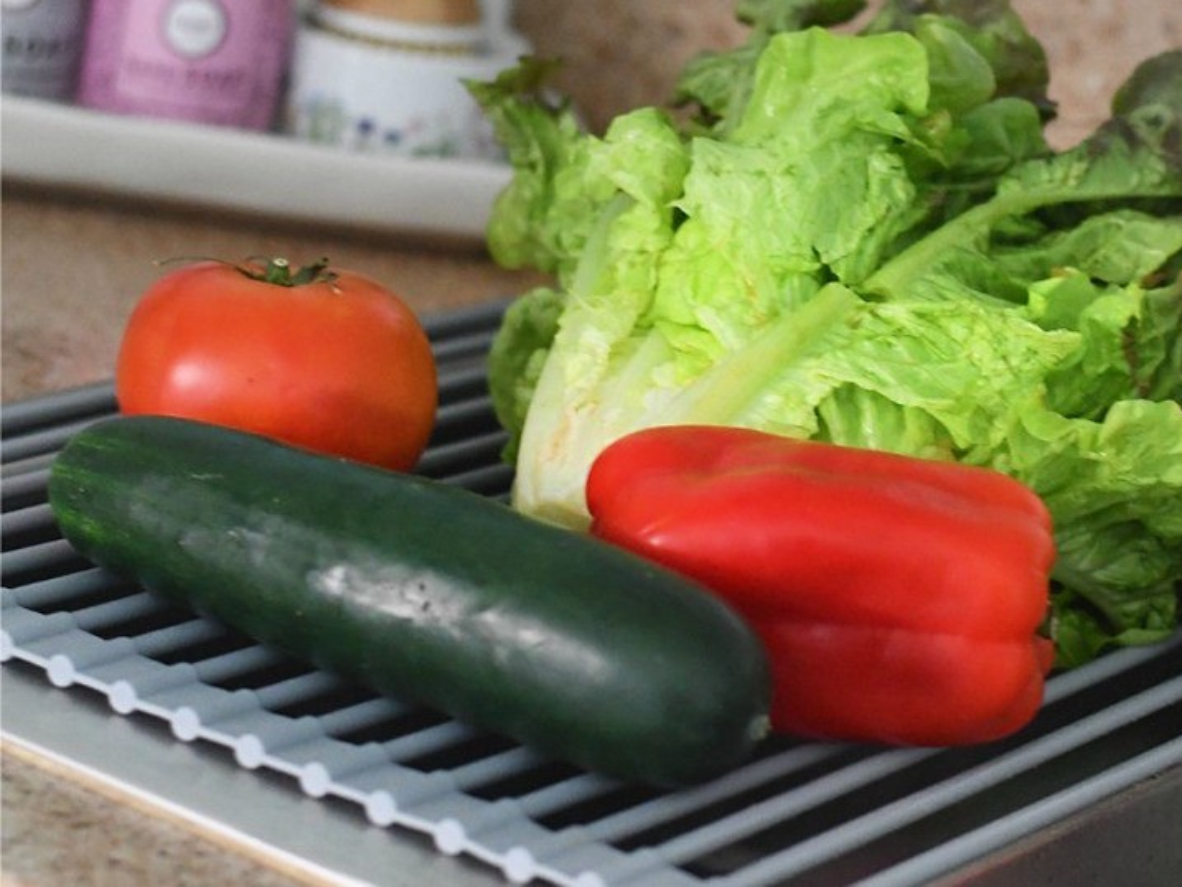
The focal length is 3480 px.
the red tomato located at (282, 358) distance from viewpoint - 86.5 centimetres
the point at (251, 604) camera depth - 78.7 centimetres
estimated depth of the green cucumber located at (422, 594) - 76.3 centimetres
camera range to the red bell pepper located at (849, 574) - 78.2 centimetres
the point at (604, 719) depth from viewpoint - 74.3 centimetres
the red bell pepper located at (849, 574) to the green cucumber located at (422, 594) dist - 9.5 centimetres
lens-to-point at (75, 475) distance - 81.8 centimetres
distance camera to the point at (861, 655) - 78.5 centimetres
